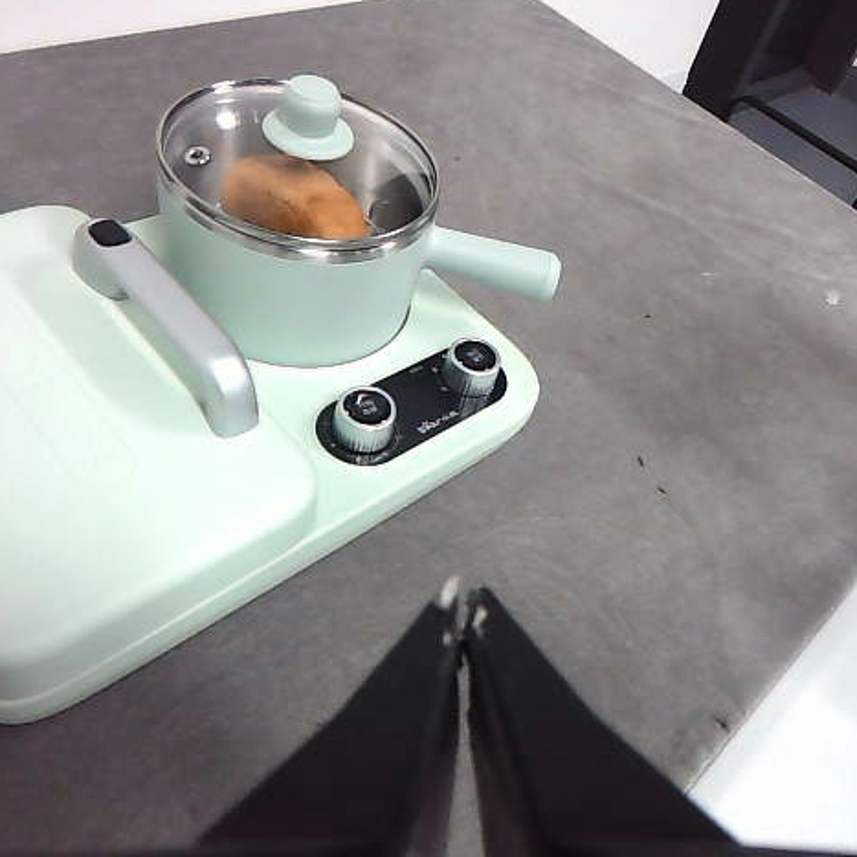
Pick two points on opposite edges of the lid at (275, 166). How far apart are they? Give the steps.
Real size ≈ 16.1 cm
Opposite edges: (159, 172), (432, 158)
Apparent size = √((432 − 159)² + (172 − 158)²) = 273 px
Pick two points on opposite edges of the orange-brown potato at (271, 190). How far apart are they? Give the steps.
Real size ≈ 7.9 cm
Opposite edges: (223, 178), (362, 213)
Apparent size = √((362 − 223)² + (213 − 178)²) = 143 px
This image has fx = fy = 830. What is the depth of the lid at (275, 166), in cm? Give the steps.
Depth = focal length × real size ÷ apparent size = 830 × 16.1 ÷ 273 = 48.9 cm
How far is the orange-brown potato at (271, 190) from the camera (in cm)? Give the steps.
Depth = focal length × real size ÷ apparent size = 830 × 7.9 ÷ 143 = 45.9 cm
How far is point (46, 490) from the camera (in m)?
0.36
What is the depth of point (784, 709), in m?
0.48
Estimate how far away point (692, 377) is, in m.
0.66
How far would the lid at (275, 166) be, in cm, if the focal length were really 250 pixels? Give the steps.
Depth = focal length × real size ÷ apparent size = 250 × 16.1 ÷ 273 = 14.7 cm
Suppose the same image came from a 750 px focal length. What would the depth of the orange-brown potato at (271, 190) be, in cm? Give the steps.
Depth = focal length × real size ÷ apparent size = 750 × 7.9 ÷ 143 = 41.4 cm
